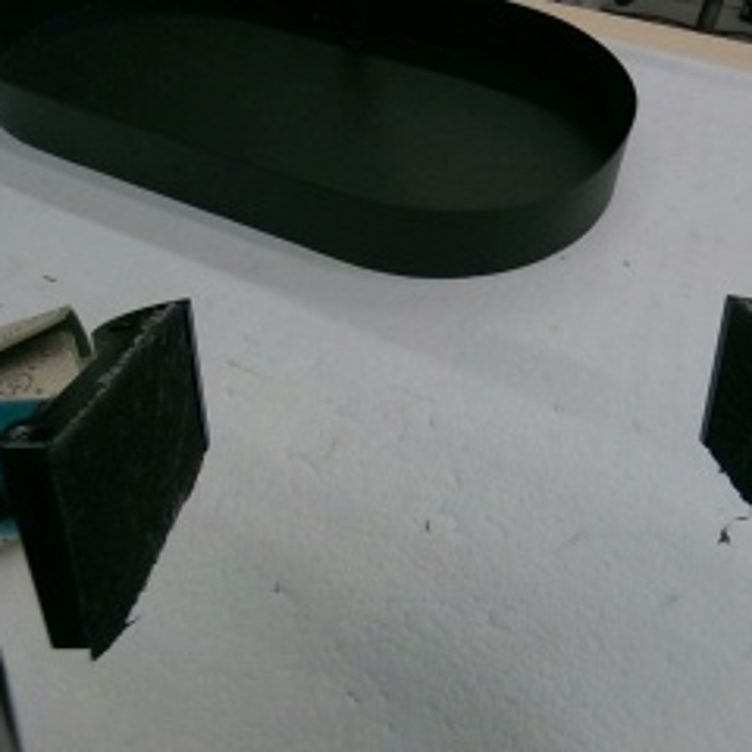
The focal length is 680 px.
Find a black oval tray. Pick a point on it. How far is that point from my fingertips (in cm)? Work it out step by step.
Where the fingertips would meet: at (453, 415), depth ≈ 11.2 cm
Black oval tray: at (393, 130), depth ≈ 29.4 cm
Forward = object depth − fingertip depth = 29.4 − 11.2 = 18.2 cm
Right of the fingertips ≈ -1.2 cm
Down from the fingertips ≈ -11.3 cm
Distance = √(forward² + right² + down²) = √(18.2² + (-1.2)² + (-11.3)²) = 21.5 cm
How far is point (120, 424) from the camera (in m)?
0.082
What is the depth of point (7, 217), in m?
0.253
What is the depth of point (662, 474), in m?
0.191
